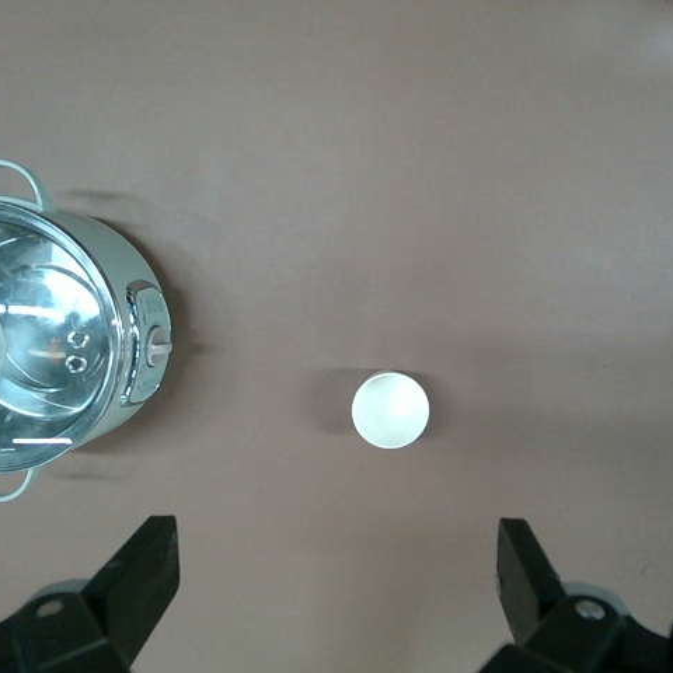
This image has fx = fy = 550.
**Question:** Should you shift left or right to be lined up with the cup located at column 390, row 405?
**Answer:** right

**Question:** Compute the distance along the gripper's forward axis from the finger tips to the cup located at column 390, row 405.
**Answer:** 0.385 m

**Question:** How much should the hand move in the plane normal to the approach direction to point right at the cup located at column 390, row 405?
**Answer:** right by 0.029 m / down by 0.036 m

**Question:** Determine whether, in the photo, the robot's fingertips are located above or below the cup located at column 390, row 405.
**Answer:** below

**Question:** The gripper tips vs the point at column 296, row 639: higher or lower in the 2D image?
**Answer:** higher

